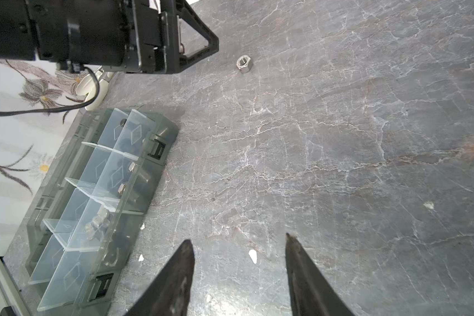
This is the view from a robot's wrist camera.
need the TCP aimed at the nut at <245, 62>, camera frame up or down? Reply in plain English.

Move the hand up.

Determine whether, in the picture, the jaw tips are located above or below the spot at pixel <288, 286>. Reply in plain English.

The jaw tips appear above the spot at pixel <288, 286> in the picture.

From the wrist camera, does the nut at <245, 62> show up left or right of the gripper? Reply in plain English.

Right!

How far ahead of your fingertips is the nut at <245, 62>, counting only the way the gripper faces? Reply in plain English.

Still 27.2 centimetres.

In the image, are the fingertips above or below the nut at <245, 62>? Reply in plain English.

In the image, the fingertips are below the nut at <245, 62>.

